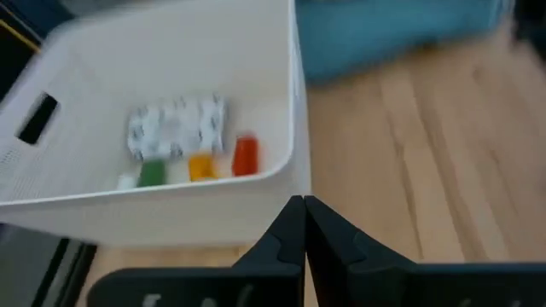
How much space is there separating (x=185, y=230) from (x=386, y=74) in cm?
41.0

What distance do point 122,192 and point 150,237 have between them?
16.2cm

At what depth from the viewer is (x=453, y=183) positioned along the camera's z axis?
1.197 feet

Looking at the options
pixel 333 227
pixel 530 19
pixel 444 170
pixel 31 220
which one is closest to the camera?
pixel 333 227

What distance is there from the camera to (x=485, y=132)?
387mm

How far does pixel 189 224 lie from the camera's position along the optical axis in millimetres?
308

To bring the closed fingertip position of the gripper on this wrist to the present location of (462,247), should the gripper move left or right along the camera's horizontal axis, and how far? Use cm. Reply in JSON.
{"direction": "right", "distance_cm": 21.4}

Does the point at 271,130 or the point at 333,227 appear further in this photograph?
the point at 271,130

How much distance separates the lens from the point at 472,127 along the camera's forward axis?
1.297 feet

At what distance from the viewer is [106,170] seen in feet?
1.483

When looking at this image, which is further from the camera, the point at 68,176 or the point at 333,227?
the point at 68,176

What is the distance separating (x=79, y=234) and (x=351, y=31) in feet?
1.654

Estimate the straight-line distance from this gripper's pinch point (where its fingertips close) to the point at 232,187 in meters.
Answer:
0.112

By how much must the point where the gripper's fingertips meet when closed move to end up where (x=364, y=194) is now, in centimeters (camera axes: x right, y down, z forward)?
(11.6, 3.4, 28.0)

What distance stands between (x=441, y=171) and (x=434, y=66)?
0.198 meters

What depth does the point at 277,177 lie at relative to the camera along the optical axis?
8.04 inches

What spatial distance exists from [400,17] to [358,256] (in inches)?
20.39

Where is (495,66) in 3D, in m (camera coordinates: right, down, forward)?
(0.350, -0.143, 0.434)

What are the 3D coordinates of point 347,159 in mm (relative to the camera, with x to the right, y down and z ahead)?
(111, 4, 422)

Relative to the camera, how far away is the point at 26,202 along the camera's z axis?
0.800ft

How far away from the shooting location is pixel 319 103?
1.601ft

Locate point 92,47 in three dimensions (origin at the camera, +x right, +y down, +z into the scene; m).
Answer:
(-0.277, -0.165, 0.414)

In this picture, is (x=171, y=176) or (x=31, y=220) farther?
(x=171, y=176)

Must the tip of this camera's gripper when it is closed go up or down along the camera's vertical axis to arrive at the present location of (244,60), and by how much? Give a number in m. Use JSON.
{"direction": "up", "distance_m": 0.170}

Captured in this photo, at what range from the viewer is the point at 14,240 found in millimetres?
516

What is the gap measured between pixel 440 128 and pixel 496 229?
6.06 inches

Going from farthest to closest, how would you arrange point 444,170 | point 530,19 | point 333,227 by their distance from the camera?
point 530,19
point 444,170
point 333,227
